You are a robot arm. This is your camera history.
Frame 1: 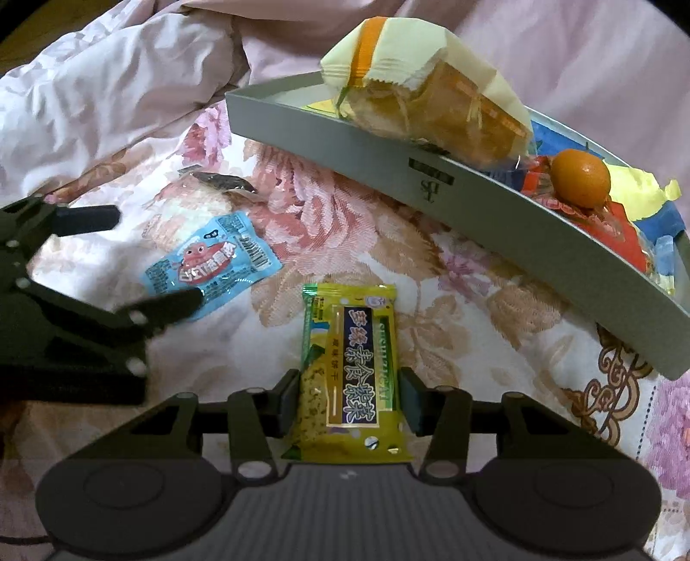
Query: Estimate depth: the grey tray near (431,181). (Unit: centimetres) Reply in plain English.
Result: The camera is 13.9 cm from the grey tray near (431,181).
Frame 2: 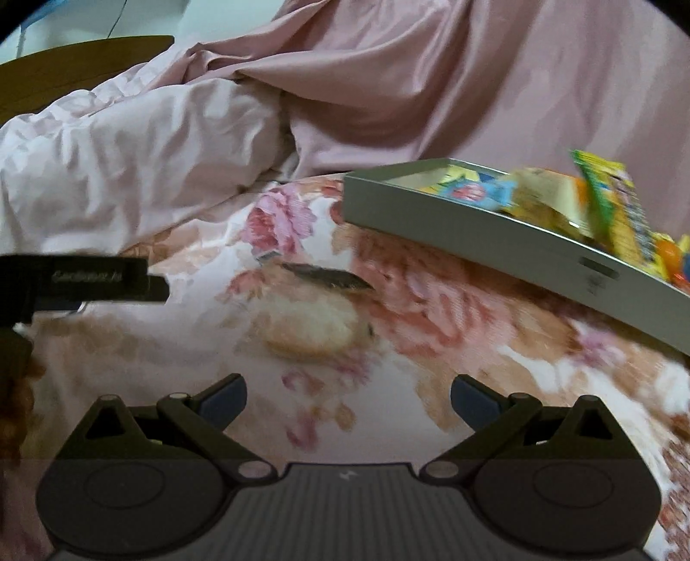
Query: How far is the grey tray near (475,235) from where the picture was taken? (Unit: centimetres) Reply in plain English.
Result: It's 18.3 cm away.
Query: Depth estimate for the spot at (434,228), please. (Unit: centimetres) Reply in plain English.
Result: The depth is 19.8 cm.
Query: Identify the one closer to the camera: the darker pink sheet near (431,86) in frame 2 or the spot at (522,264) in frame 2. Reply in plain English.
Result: Closer: the spot at (522,264) in frame 2
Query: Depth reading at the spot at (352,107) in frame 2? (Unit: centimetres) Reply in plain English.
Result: Maybe 38.6 cm.
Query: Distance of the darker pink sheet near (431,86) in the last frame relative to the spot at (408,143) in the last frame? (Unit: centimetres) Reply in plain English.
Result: Looks like 10.0 cm.
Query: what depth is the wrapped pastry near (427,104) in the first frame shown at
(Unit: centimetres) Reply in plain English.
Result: The depth is 9.9 cm.
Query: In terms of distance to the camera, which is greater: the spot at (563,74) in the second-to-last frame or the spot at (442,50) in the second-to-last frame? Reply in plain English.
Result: The spot at (563,74) in the second-to-last frame.
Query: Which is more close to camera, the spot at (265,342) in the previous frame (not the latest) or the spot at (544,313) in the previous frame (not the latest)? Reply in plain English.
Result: The closer one is the spot at (544,313) in the previous frame (not the latest).
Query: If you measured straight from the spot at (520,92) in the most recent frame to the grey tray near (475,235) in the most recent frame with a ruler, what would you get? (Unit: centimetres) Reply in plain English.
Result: roughly 43.0 cm
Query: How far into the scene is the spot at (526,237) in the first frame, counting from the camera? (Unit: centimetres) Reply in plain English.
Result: 12.3 cm.
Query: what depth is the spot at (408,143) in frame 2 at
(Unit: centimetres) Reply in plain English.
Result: Looks like 44.3 cm.
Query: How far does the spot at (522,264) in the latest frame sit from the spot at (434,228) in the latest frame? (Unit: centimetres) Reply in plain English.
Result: I get 6.1 cm.
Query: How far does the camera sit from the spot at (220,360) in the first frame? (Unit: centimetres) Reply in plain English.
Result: It's roughly 17.4 cm from the lens.
